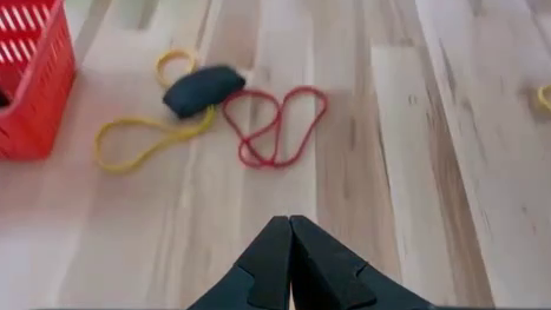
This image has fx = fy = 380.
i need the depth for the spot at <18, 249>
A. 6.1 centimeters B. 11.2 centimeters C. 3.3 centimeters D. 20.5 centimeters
D.
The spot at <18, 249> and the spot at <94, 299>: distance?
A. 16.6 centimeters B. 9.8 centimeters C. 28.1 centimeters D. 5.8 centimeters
D.
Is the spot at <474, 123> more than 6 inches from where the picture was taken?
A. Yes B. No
A.
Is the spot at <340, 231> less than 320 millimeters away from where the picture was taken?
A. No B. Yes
B.
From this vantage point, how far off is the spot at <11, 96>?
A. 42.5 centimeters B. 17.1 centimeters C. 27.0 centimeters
C.
